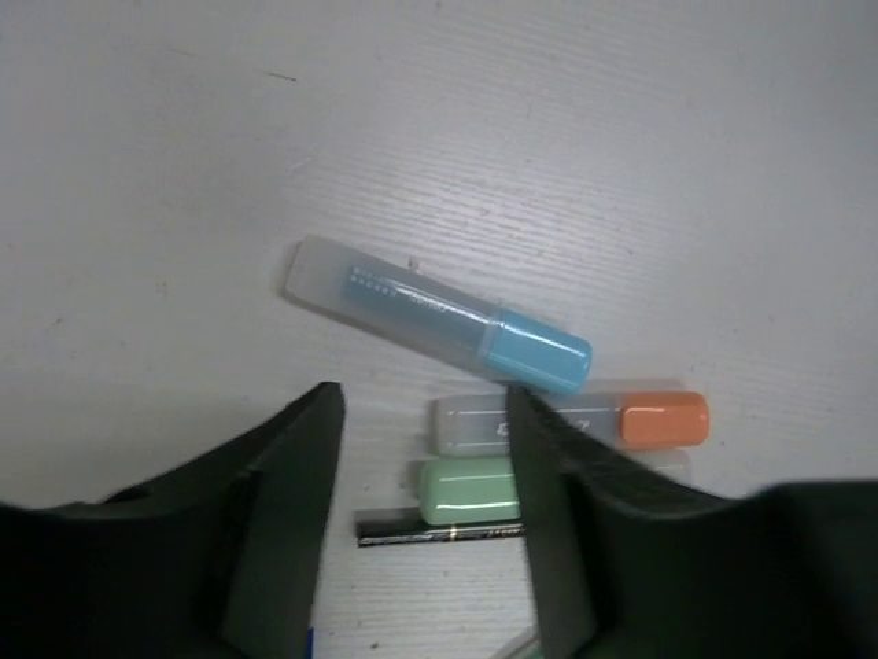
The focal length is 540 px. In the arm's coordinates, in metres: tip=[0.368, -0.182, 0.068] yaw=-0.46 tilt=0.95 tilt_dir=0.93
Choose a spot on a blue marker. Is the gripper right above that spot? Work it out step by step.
Blue marker: at (413, 309)
Spot straight below the gripper: (390, 385)
Offset right in the picture ≈ 0.006 m
Offset up in the picture ≈ 0.028 m
Picture right, in the arm's axes = (cos(yaw), sin(yaw)) = (cos(-0.46), sin(-0.46)) = (0.896, -0.444)
Picture up, in the arm's axes = (-sin(yaw), cos(yaw)) = (0.444, 0.896)
Move = offset right * picture right + offset up * picture up = 0.006 * (0.896, -0.444) + 0.028 * (0.444, 0.896) = (0.018, 0.022) m
New position = tip + move = (0.368, -0.182) + (0.018, 0.022) = (0.386, -0.160) m
Length of the move = sqrt(0.018^2 + 0.022^2) = 0.028 m
Lined up (within 0.02 m)? 0.028 >= 0.02, so no
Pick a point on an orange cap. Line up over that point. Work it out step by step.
Orange cap: at (660, 419)
Spot straight below the gripper: (390, 385)
Offset right in the picture ≈ 0.106 m
Offset up in the picture ≈ -0.014 m
Picture right, in the arm's axes = (cos(yaw), sin(yaw)) = (cos(-0.46), sin(-0.46)) = (0.896, -0.444)
Picture up, in the arm's axes = (-sin(yaw), cos(yaw)) = (0.444, 0.896)
Move = offset right * picture right + offset up * picture up = 0.106 * (0.896, -0.444) + (-0.014) * (0.444, 0.896) = (0.089, -0.060) m
New position = tip + move = (0.368, -0.182) + (0.089, -0.060) = (0.457, -0.242) m
Length of the move = sqrt(0.089^2 + (-0.060)^2) = 0.107 m
Already lined up (within 0.02 m)? 0.107 >= 0.02, so no
